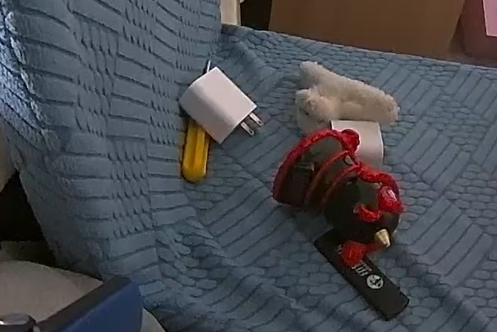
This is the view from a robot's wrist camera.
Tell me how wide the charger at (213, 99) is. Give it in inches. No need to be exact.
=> 2 in
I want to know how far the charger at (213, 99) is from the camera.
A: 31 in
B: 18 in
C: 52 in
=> B
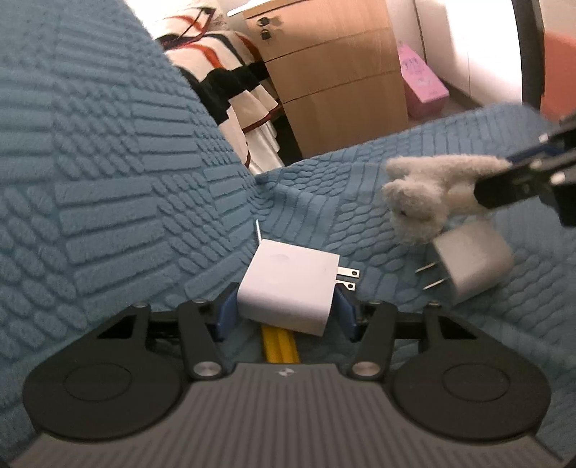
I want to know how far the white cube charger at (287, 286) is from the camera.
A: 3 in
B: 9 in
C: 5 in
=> C
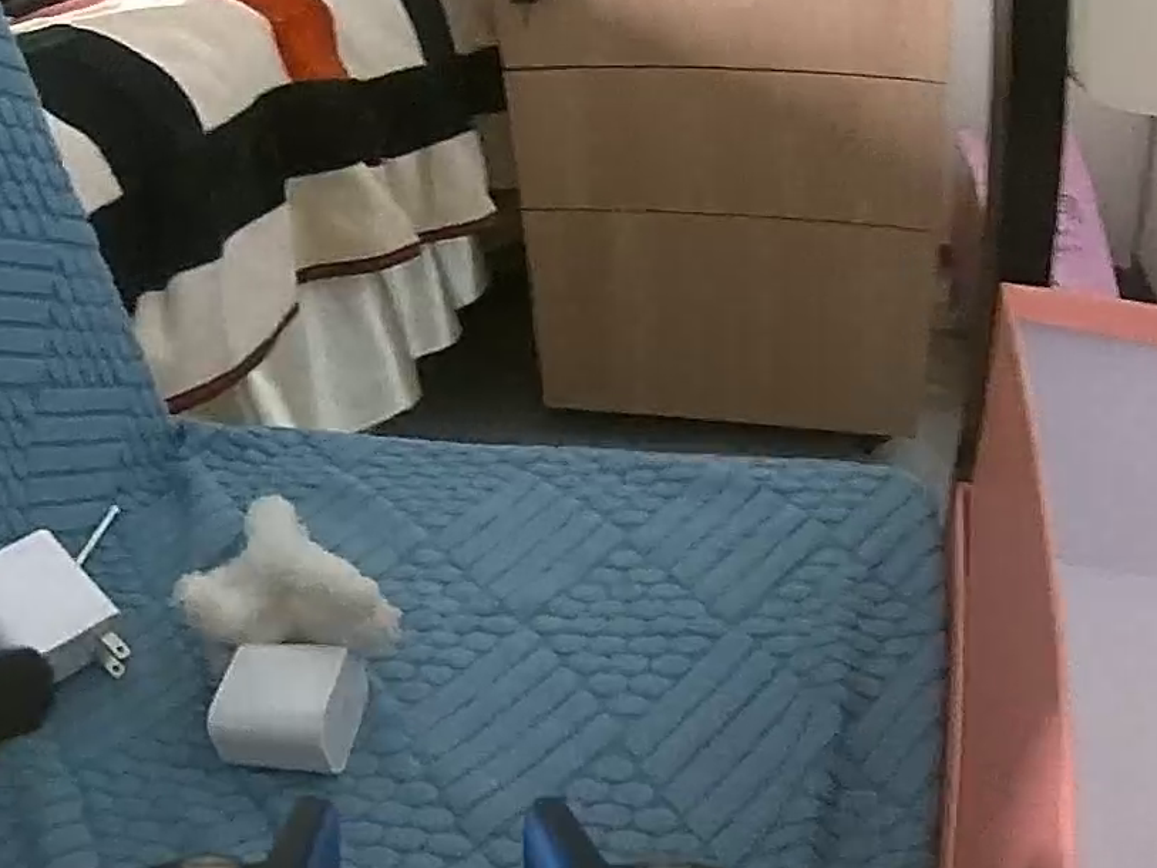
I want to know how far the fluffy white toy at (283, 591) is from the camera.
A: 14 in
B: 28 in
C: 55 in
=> A
